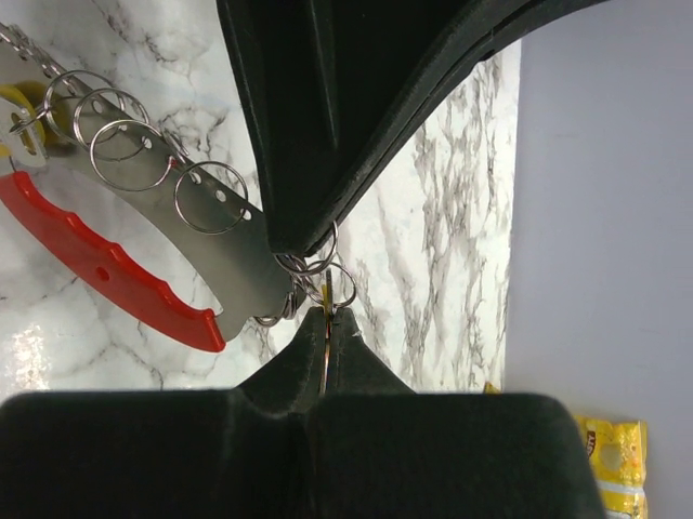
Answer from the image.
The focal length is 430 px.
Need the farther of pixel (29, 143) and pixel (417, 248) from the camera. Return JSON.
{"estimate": "pixel (417, 248)"}
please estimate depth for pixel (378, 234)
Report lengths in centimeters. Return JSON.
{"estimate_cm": 38.7}
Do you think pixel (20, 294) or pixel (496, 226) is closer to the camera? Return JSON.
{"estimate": "pixel (20, 294)"}
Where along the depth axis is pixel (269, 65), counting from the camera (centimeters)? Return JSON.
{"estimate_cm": 11.3}
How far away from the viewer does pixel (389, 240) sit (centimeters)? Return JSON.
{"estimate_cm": 40.1}
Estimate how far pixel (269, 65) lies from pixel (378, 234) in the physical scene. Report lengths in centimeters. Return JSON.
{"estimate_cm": 28.0}
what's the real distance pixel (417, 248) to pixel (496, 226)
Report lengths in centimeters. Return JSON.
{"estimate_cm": 18.7}
